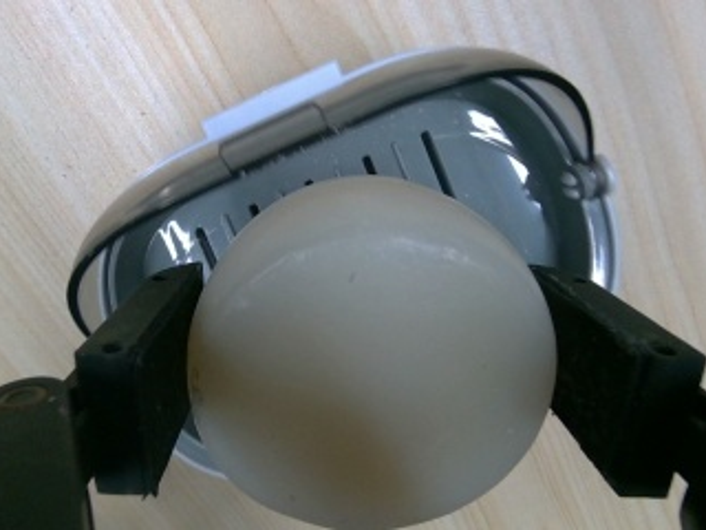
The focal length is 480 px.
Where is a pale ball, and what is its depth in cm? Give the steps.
Location: (369, 354)
Endpoints: (190, 353), (554, 353)
Size in the image = 554 - 190 = 364 px
Actual size ≈ 6.2 cm
Distance = focal length * actual size / size in the image = 480 * 6.2 / 364 = 8.2 cm
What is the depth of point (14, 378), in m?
0.177
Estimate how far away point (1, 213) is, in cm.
15.5
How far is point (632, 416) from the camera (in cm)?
6.8
